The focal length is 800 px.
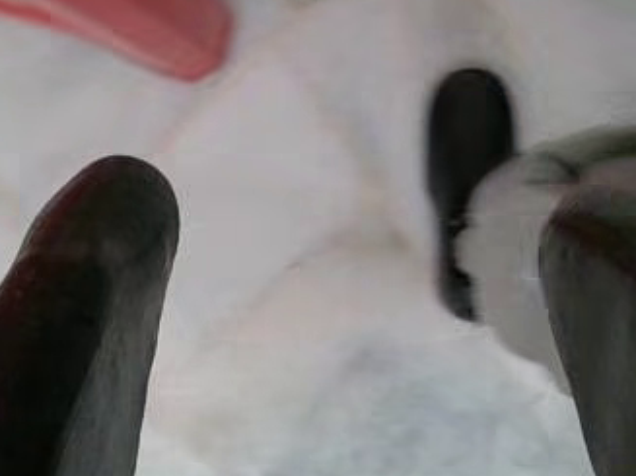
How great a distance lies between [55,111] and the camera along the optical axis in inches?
25.00

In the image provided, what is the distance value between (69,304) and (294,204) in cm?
56.4

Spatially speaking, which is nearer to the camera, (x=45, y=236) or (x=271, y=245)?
(x=45, y=236)

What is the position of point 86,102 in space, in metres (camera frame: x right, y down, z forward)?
(-0.190, -0.112, 0.632)

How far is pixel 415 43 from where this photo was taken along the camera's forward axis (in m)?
0.608

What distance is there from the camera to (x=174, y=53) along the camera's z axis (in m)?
0.548

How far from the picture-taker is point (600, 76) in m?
0.603

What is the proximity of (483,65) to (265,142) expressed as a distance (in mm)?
182

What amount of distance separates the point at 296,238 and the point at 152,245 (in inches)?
21.37

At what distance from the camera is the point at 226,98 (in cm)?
62.2

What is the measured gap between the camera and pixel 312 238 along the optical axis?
633mm

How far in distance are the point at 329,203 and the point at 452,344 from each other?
15.0 centimetres

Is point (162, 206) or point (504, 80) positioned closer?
point (162, 206)

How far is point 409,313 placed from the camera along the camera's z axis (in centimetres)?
63.6

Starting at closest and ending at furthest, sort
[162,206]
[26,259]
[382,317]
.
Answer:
[26,259]
[162,206]
[382,317]

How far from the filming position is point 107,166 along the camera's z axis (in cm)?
9.8

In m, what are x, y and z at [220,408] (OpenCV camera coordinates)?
(-0.081, 0.140, 0.656)

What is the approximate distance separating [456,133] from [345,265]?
136 mm

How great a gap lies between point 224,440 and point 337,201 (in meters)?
0.220

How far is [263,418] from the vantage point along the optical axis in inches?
25.80

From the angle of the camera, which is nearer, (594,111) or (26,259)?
(26,259)

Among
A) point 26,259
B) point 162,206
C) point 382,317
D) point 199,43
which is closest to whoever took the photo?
point 26,259

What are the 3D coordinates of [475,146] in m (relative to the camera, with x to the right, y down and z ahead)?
(0.121, -0.071, 0.604)
